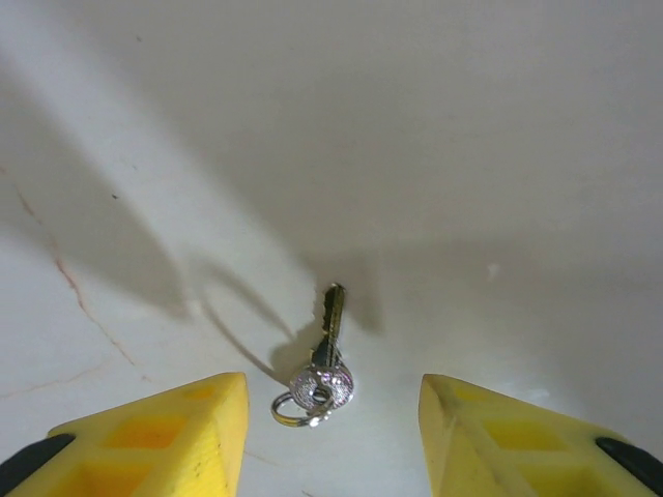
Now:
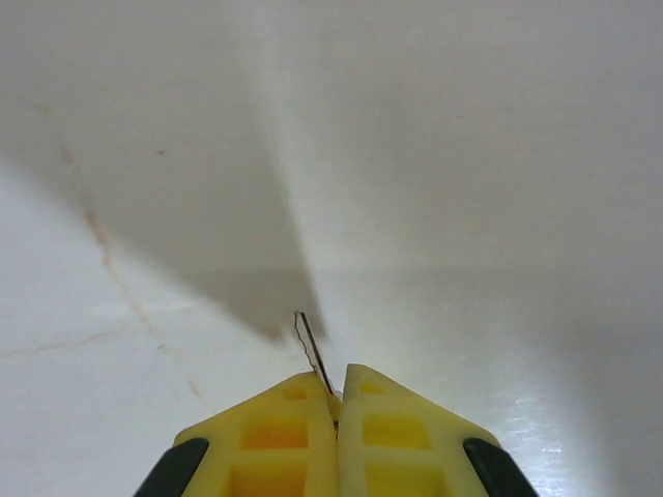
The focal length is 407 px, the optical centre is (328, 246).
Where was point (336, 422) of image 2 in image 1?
on the gripper
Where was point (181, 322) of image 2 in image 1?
[160, 352]
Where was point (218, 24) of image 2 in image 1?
[147, 67]
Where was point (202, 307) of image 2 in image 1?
[177, 336]
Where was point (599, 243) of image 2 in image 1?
[559, 239]
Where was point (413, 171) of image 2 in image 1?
[360, 188]
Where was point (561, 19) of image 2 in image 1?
[491, 19]
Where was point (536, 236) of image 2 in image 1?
[493, 239]
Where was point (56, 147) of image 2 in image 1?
[16, 202]
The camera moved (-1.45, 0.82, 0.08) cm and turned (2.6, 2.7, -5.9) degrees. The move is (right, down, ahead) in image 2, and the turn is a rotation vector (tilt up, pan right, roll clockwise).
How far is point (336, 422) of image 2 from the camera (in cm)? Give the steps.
Match in image 1: it moves with the camera, so can't triangulate
Estimated depth: about 6.9 cm
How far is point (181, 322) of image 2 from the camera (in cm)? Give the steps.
Match in image 1: (160, 352)
Lens distortion: small
With the camera's turn undone = (160, 352) rotated by (-2.6, -2.7, 5.9) degrees = (123, 355)
Disparity in x = 123 - 181 = -58 px
Pixels from centre = 123 - 328 = -205 px
Depth = (focal length * move right - pixels from centre * move ahead) / disparity = (407 * (-1.45) - (-205) * 0.08) / (-58) = (-590.15 - (-16.4)) / (-58) = -573.75 / (-58) = 9.9 cm
